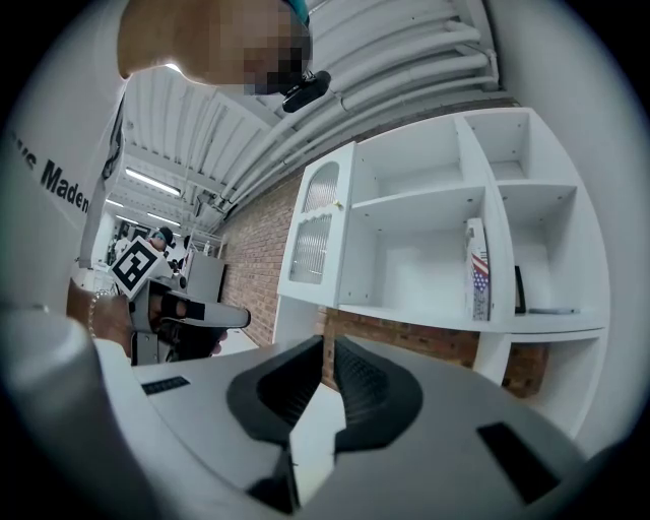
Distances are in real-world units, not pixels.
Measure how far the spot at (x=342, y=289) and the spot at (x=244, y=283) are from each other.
about 1.526 metres
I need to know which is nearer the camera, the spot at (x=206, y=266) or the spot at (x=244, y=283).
the spot at (x=244, y=283)
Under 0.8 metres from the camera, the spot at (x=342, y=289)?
yes
